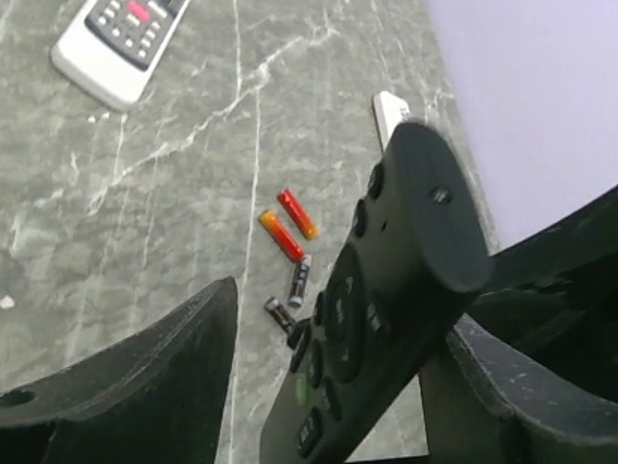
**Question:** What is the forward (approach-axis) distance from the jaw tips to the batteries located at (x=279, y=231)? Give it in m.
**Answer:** 0.187 metres.

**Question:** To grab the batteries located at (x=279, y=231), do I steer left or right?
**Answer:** Left.

